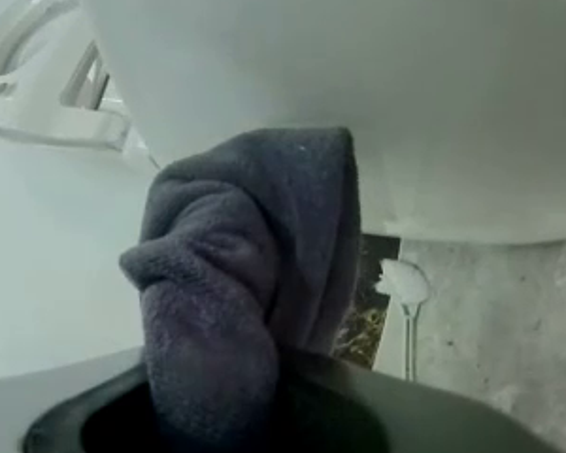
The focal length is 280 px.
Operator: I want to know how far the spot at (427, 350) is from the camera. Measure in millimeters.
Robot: Approx. 418 mm.
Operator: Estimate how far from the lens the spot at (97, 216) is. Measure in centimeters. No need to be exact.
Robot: Approx. 43 cm.
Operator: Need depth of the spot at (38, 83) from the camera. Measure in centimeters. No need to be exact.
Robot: Approx. 23 cm.
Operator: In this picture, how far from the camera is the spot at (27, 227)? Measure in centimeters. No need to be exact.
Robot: Approx. 40 cm.
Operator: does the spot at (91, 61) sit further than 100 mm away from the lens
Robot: Yes.
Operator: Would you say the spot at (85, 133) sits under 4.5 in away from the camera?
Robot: No.
